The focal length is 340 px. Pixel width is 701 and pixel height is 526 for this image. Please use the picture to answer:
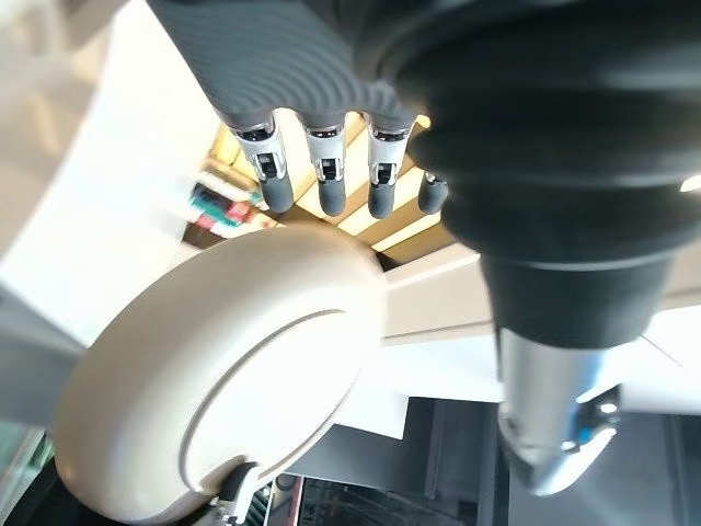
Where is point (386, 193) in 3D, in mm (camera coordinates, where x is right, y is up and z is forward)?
(15, 47, 179)

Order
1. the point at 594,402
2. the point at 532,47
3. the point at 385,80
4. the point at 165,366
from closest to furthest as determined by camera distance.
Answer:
the point at 532,47
the point at 385,80
the point at 594,402
the point at 165,366

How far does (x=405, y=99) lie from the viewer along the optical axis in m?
0.07

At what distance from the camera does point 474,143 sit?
0.199 feet

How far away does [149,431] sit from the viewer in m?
0.18

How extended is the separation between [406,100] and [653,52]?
0.123 ft

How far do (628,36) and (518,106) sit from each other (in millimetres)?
15

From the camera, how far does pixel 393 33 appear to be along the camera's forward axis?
0.189ft

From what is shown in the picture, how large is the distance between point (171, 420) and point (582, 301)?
194mm

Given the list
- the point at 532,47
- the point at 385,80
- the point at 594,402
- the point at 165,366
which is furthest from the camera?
the point at 165,366

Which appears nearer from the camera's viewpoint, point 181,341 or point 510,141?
point 510,141

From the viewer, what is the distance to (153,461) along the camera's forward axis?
186mm

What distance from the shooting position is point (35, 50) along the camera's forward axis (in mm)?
135

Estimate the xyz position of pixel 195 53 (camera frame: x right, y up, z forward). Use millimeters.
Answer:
(-36, 52, 77)

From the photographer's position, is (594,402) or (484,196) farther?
(594,402)

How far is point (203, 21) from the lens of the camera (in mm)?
69

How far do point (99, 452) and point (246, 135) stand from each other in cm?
17.2

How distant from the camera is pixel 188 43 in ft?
0.25

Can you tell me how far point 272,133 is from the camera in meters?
0.12

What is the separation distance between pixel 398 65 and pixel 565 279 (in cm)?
5.3

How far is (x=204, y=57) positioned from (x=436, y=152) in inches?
2.28

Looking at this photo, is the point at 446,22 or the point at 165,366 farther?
the point at 165,366

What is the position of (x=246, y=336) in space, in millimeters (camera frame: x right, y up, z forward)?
(-61, -30, 190)
